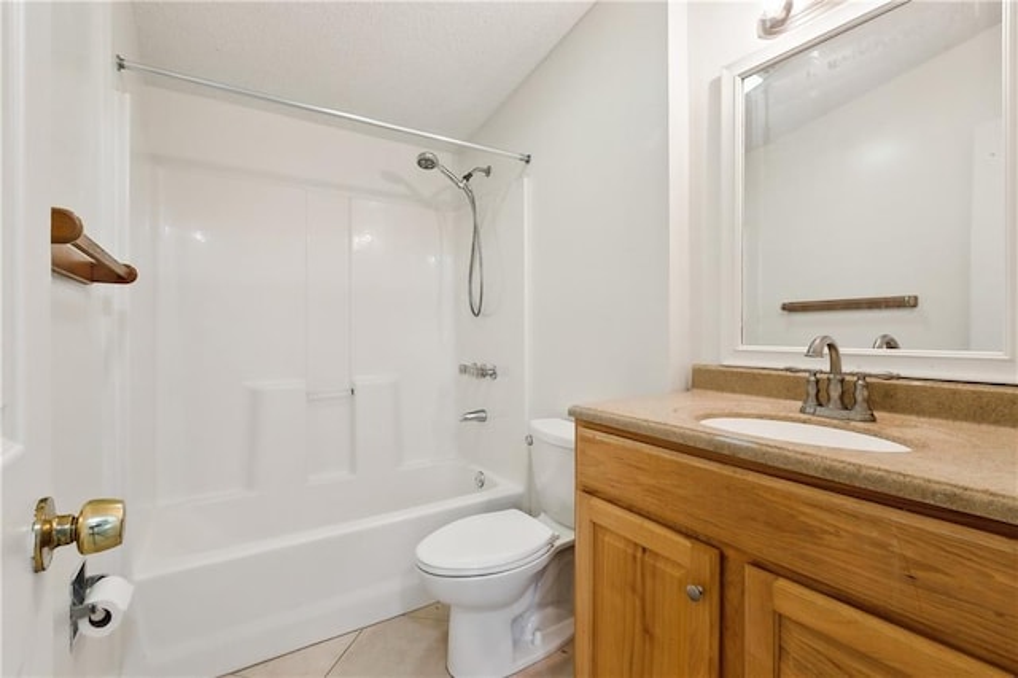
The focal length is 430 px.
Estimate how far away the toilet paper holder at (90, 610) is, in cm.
88.0
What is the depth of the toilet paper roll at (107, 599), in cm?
89.9
